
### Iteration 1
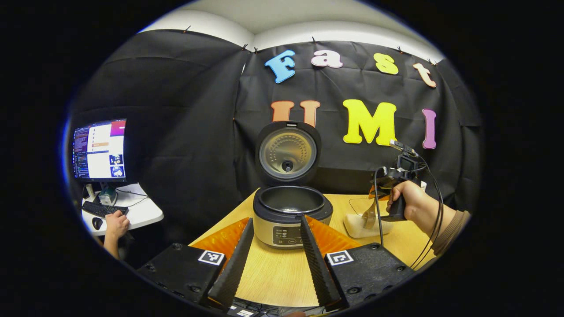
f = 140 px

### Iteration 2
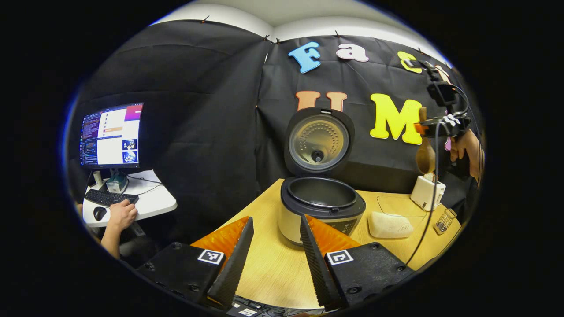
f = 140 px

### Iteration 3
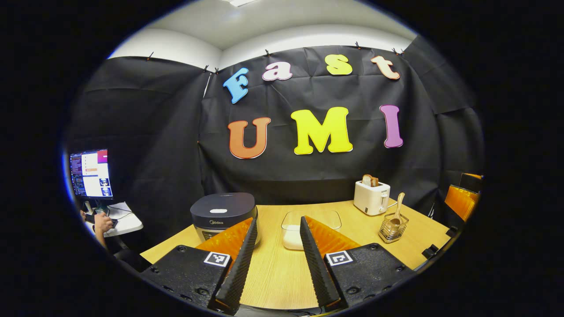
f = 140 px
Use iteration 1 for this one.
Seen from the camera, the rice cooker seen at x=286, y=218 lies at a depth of 11.6 inches.
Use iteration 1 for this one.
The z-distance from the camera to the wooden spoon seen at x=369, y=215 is 14.2 inches.
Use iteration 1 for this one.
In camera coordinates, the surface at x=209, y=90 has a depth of 29.8 inches.
